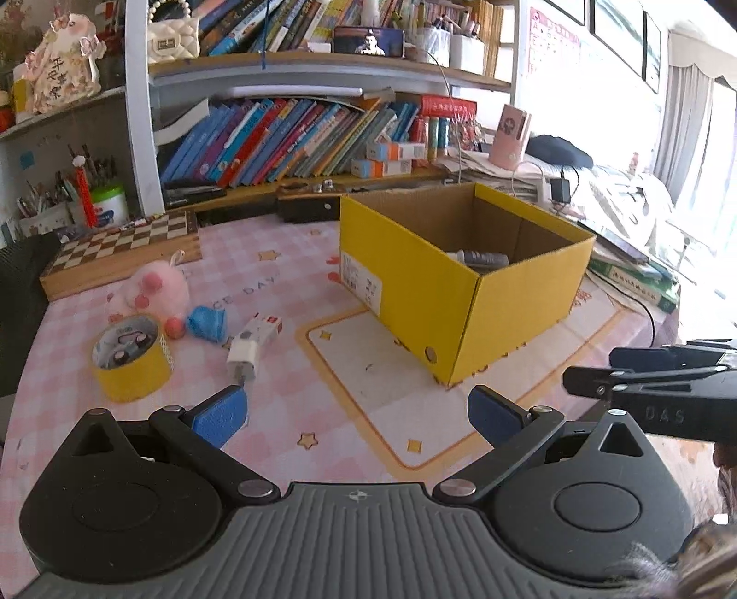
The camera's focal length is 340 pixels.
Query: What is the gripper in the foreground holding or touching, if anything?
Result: Nothing, it is open and empty.
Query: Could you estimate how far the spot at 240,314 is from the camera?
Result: 38.8 centimetres
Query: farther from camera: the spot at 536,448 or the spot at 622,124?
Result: the spot at 622,124
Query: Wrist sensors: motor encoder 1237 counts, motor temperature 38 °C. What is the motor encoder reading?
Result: The motor encoder reads 1237 counts.
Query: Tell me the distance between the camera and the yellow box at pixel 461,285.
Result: 25.5 centimetres
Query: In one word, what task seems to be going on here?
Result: Tidying
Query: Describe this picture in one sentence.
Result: A black two-fingered gripper with blue pads reaches over a desk with a pink covering, where small objects and an open yellow box sit in front of shelves full of books.
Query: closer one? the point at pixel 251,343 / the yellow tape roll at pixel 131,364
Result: the yellow tape roll
